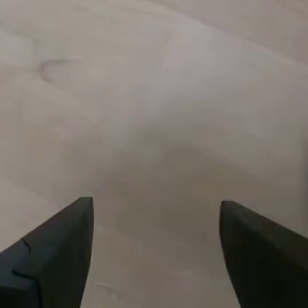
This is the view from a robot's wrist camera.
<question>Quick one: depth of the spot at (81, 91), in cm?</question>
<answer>14.0 cm</answer>
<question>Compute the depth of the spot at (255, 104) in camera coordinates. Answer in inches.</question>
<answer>5.3 in</answer>
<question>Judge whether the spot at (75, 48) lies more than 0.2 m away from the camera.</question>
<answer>no</answer>
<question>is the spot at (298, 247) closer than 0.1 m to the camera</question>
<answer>yes</answer>
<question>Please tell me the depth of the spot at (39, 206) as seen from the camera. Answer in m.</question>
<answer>0.146 m</answer>
